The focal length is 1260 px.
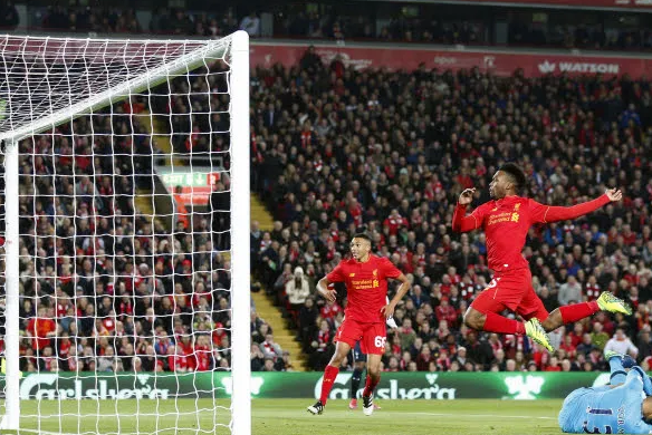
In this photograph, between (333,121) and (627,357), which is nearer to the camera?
(627,357)

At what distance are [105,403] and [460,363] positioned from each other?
26.5ft

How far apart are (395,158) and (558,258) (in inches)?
196

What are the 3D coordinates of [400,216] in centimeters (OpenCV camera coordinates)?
(171, -1, 2907)

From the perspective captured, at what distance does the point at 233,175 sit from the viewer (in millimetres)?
10439

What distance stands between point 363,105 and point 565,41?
1048 centimetres

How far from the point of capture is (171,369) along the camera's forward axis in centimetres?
2272

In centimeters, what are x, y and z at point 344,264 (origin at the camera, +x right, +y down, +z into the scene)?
(24, 62, 1636)

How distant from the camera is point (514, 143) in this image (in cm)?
3411

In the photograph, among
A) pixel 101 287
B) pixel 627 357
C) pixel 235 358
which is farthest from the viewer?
pixel 101 287

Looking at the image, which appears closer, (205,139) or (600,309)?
(600,309)

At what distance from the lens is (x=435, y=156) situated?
32927 mm

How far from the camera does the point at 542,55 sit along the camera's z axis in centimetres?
4061

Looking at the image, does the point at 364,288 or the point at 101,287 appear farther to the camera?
the point at 101,287

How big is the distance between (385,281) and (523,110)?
2025 centimetres

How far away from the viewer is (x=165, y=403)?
20580mm

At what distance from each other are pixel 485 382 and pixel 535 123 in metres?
12.8

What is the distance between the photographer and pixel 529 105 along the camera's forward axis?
36443mm

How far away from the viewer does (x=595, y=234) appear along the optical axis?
30.3m

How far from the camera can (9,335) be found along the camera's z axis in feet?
44.7

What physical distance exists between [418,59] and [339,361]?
24.8 metres

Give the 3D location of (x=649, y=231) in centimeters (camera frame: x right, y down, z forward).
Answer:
(805, 35, 3127)

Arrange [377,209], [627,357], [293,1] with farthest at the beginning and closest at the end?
[293,1]
[377,209]
[627,357]
